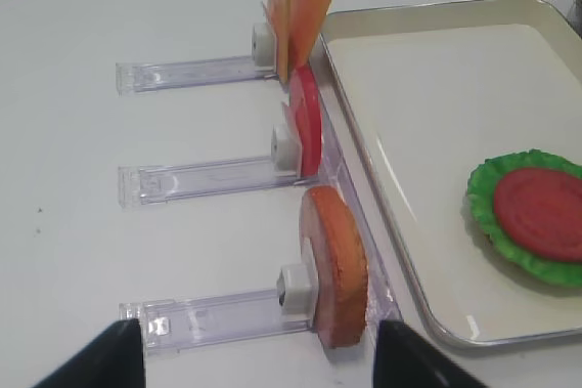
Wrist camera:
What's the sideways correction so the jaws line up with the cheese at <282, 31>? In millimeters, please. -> Right: 26 millimeters
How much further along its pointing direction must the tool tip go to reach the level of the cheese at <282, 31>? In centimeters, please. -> Approx. 36.3 centimeters
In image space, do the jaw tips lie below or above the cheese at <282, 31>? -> Below
